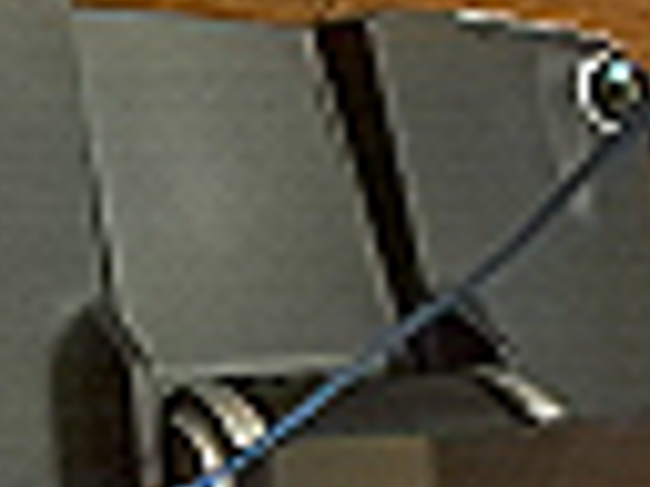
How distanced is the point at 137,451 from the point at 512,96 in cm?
37.5

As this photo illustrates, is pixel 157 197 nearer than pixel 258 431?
No

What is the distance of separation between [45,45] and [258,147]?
14.8cm

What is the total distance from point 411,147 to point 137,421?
0.272m

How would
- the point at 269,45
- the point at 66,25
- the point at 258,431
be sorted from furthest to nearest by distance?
the point at 269,45
the point at 66,25
the point at 258,431

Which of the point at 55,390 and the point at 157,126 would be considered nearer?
the point at 55,390

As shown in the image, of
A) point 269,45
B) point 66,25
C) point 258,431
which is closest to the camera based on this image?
point 258,431

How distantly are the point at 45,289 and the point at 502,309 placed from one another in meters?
0.282

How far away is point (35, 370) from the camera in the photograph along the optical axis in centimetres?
40.7

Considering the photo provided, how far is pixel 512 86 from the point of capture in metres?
0.644

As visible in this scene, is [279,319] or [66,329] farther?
[279,319]

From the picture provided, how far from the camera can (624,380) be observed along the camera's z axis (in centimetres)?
62.6

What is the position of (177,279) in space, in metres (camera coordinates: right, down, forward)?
(-0.080, 0.019, 0.495)

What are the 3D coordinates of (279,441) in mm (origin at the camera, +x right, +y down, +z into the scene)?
(-17, 74, 343)

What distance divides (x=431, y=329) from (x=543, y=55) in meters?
0.224

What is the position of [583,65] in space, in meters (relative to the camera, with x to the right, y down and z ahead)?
(0.167, -0.117, 0.667)

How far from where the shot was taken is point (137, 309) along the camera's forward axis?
1.553 ft

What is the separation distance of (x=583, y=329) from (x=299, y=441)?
326 millimetres

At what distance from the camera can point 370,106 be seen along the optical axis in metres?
0.588

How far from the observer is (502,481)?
27.6cm

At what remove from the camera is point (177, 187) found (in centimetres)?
52.1

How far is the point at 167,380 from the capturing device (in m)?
0.466

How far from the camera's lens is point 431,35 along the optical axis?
62.4cm
